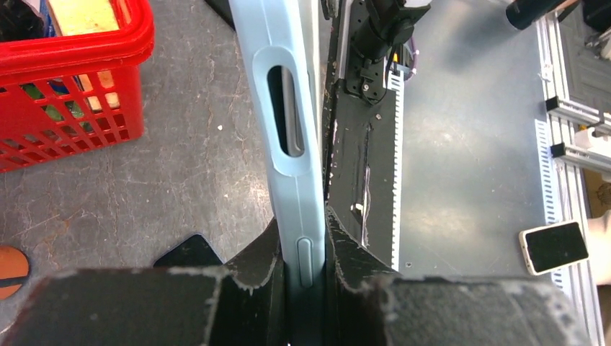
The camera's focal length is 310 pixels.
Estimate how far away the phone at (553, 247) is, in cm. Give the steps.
Actual size ≈ 8.0 cm
Endpoints: (547, 225), (559, 268)
Apparent size = √((559 − 547)² + (268 − 225)²) = 45 px
Depth = focal length × actual size ÷ apparent size = 310 × 8.0 ÷ 45 = 55.1 cm
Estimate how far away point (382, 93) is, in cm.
54.1
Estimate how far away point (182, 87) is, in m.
0.44
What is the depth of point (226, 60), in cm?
47.1
